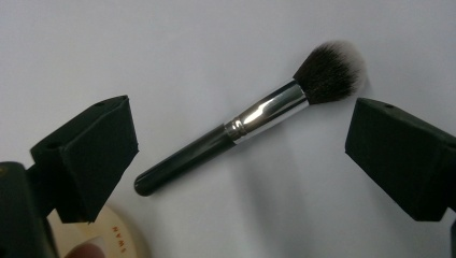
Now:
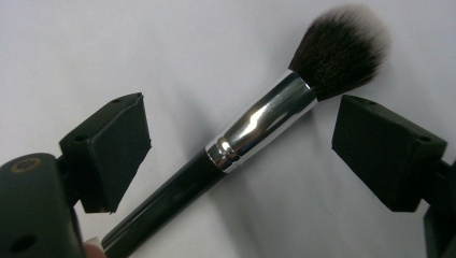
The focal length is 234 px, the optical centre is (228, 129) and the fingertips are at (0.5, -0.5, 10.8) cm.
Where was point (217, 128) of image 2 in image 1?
[234, 111]
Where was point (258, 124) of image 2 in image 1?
[265, 111]
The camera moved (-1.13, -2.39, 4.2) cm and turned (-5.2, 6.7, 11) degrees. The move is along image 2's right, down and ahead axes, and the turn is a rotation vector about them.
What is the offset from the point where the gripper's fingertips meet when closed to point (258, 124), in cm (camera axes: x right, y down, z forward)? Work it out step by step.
Same point in image 1: (265, 111)
Lens distortion: small
Without the rotation = (265, 111) rotated by (5.2, -6.7, -11) degrees = (232, 86)
Disparity in y = 86 - 124 = -38 px
Pixels from centre = 86 - 129 = -43 px
Depth = (focal length * move down - pixels from centre * move ahead) / disparity = (234 * (-2.39) - (-43) * 4.2) / (-38) = (-559.26 - (-180.6)) / (-38) = -378.66 / (-38) = 10.0 cm
Right of the camera = (x - centre x) * depth / focal length = (258 - 228) * 10.0 / 234 = 1.3 cm
Down from the camera = (y - centre y) * depth / focal length = (124 - 129) * 10.0 / 234 = -0.2 cm
From the fingertips = (right, down, depth) - fingertips = (1.3, -0.2, 10.0) - (0.5, -0.5, 10.8) = (0.8, 0.3, -0.8) cm
Is that point where the fingertips would close? yes
